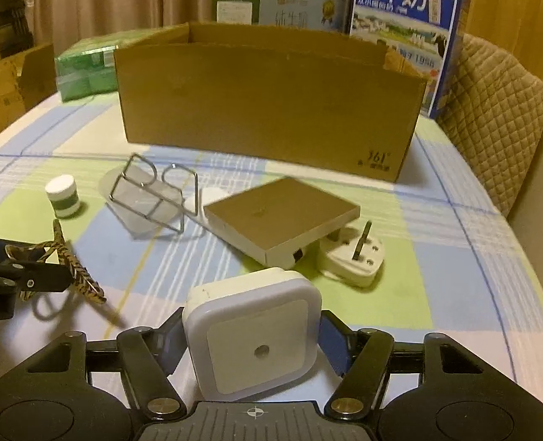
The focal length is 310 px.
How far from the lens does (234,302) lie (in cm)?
10.6

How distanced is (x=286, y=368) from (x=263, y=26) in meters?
0.470

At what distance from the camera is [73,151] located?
0.346m

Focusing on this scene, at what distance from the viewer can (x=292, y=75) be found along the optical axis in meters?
0.278

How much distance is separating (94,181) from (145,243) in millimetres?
127

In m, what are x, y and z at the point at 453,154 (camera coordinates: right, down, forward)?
(0.288, -0.108, 0.429)

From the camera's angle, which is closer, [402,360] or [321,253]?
[402,360]

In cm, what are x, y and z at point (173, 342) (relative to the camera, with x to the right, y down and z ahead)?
(-3.5, 4.4, 10.3)

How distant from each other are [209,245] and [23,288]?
14.5 cm

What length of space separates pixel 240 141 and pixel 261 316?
0.259 m

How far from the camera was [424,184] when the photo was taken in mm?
347

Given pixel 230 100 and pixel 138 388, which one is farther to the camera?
pixel 230 100

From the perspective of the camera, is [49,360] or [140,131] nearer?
[49,360]

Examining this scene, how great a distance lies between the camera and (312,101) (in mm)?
293

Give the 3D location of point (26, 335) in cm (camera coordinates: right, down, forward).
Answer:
(-17.1, 7.7, 15.7)

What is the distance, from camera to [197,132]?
33.9 centimetres

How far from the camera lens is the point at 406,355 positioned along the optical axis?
0.081 m

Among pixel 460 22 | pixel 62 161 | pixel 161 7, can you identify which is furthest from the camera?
pixel 161 7

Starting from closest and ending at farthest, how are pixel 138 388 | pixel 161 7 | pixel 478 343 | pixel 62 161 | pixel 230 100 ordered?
pixel 138 388
pixel 478 343
pixel 230 100
pixel 62 161
pixel 161 7

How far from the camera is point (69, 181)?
0.243 metres

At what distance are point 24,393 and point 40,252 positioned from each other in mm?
157

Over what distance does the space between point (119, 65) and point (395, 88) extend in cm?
29.1

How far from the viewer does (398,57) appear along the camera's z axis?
354 mm
